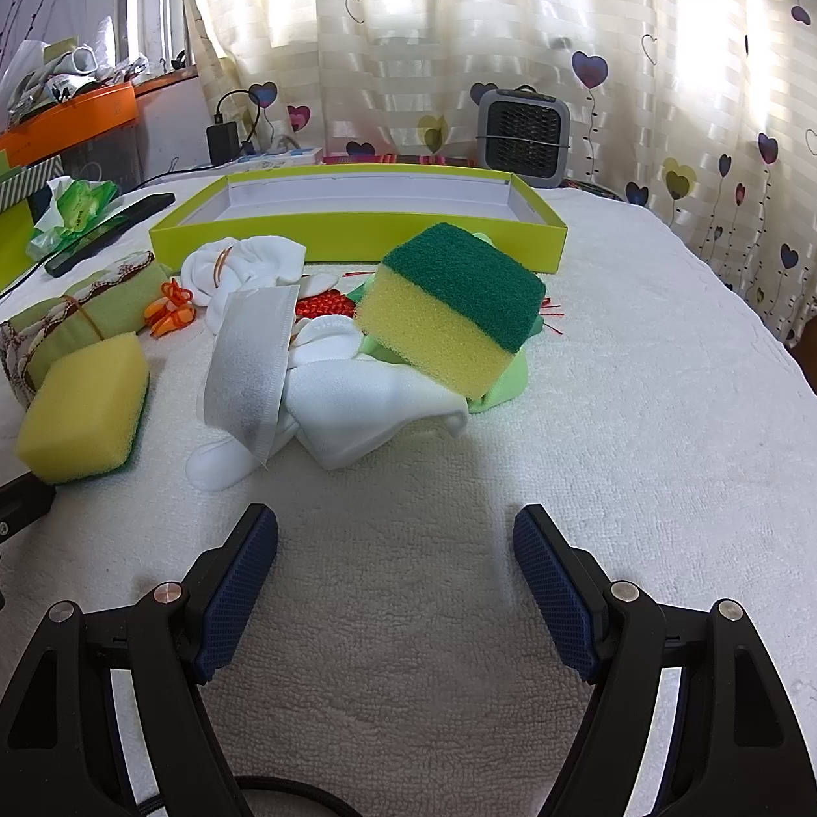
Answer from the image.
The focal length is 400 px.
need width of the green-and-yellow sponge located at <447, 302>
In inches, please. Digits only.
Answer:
2
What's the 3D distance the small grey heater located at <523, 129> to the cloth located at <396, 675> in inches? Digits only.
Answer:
21
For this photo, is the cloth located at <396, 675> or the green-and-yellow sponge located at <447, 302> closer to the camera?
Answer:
cloth
